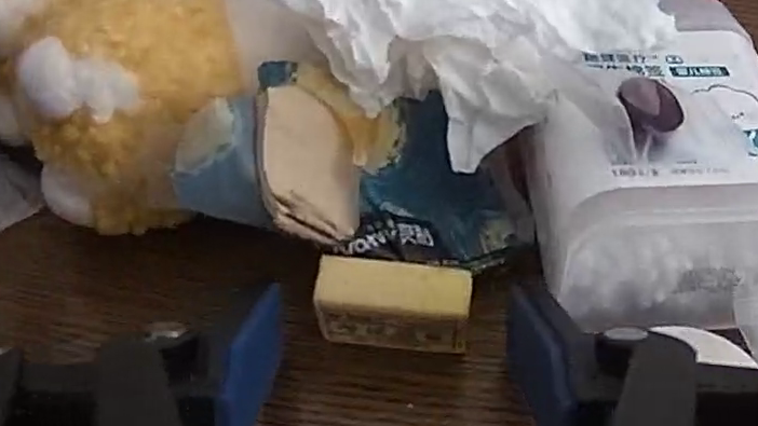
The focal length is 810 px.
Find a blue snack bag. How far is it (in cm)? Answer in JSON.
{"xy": [394, 204], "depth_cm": 17.9}
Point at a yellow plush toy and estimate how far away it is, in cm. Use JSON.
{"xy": [136, 72], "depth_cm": 16.8}
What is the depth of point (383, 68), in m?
0.17
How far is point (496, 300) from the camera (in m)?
0.18
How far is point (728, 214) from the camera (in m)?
0.15
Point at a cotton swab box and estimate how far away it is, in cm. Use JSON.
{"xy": [686, 180], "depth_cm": 15.2}
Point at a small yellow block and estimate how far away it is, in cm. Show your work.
Location: (391, 303)
Opposite edges: (312, 297), (470, 313)
Size in the image = √((470 - 312)² + (313 - 297)²) = 159 px
Physical size ≈ 2.8 cm
Depth = focal length · physical size / size in the image = 810 · 2.8 / 159 = 14.3 cm
